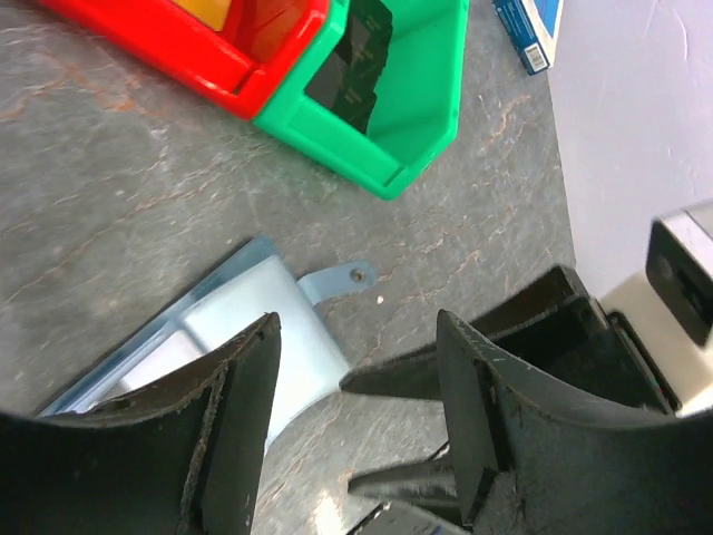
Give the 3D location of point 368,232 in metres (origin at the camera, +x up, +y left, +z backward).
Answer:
(0.029, -0.004, -0.343)

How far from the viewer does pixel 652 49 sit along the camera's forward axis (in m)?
0.599

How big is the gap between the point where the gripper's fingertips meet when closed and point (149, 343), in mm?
122

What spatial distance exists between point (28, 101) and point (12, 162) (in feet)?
0.093

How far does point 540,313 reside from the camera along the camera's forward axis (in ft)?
0.654

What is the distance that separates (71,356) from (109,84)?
0.436 ft

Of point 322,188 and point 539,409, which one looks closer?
point 539,409

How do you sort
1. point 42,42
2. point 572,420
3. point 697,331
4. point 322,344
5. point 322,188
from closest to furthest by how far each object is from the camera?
1. point 572,420
2. point 697,331
3. point 42,42
4. point 322,344
5. point 322,188

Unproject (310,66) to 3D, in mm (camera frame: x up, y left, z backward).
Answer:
(106, 28, -227)

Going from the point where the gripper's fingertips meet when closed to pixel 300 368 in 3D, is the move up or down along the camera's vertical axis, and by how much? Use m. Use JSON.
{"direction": "down", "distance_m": 0.042}

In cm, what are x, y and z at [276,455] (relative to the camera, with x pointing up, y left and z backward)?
(-11.6, 5.4, -27.0)

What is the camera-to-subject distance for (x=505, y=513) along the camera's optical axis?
3.15 inches

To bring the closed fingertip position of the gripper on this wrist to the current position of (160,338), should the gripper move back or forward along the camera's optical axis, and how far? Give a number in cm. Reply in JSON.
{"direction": "forward", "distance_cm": 6.6}

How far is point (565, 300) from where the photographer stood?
0.194m

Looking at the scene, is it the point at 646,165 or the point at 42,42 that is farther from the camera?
the point at 646,165

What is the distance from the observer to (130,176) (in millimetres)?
219

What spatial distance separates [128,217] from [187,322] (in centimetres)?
6.0

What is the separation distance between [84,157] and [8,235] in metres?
0.048

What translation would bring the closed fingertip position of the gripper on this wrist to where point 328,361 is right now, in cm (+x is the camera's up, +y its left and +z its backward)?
(-4.2, 2.1, -14.1)

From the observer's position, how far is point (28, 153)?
189 millimetres

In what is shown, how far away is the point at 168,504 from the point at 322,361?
8.68 inches

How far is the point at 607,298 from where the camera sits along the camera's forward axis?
202mm

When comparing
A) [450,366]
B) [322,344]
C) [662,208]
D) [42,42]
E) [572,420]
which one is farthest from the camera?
[662,208]

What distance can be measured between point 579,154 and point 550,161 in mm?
78

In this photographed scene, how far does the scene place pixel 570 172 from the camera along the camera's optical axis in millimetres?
691

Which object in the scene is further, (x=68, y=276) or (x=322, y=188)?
(x=322, y=188)

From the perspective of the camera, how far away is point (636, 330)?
18.7 centimetres
